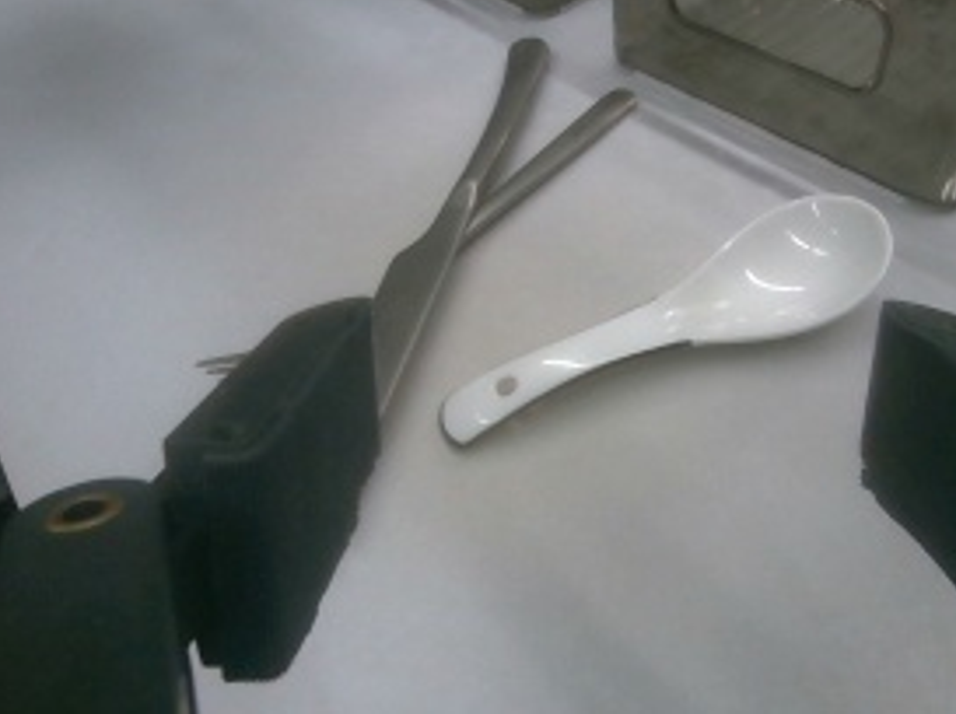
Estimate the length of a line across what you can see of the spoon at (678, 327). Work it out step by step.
Actual span ≈ 13.5 cm
Edges: (454, 439), (883, 225)
Span in pixels = √((883 - 454)² + (439 - 225)²) = 479 px
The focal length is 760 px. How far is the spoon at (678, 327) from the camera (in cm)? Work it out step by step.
Distance from the camera = focal length · actual span / span in pixels = 760 · 13.5 / 479 = 21.4 cm
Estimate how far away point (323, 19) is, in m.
0.368
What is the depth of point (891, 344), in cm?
9.3
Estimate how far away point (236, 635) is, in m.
0.068
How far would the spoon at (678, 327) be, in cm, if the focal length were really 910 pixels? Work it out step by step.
Distance from the camera = focal length · actual span / span in pixels = 910 · 13.5 / 479 = 25.6 cm
